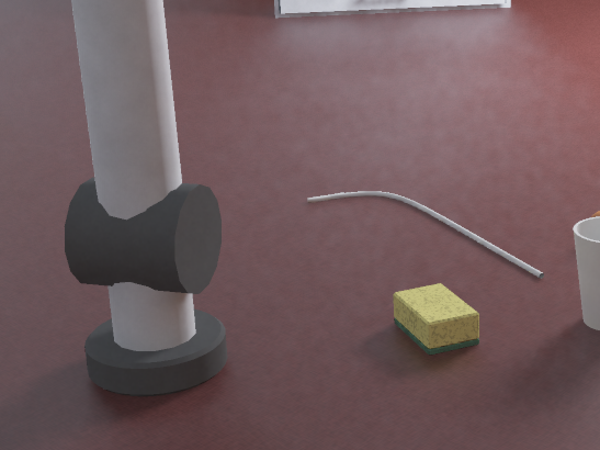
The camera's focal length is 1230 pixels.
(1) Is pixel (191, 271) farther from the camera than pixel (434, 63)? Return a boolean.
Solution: False
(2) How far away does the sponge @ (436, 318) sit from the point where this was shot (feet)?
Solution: 3.9
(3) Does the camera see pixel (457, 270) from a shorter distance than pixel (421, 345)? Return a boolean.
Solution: False
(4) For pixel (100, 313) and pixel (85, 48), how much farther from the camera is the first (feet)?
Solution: 0.9
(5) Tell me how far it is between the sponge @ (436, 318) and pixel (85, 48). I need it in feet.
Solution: 1.4
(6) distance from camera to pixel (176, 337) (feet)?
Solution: 3.9
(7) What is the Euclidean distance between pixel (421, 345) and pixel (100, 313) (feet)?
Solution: 1.2
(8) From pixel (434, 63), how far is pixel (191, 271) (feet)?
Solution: 4.6
